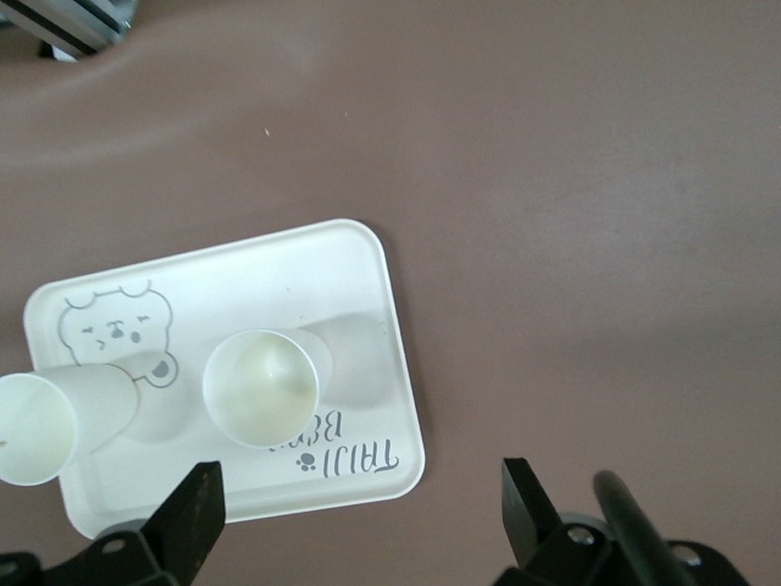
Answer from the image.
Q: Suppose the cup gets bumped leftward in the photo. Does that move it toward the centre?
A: No.
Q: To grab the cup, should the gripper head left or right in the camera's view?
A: Left.
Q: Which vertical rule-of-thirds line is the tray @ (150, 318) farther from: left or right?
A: Right.
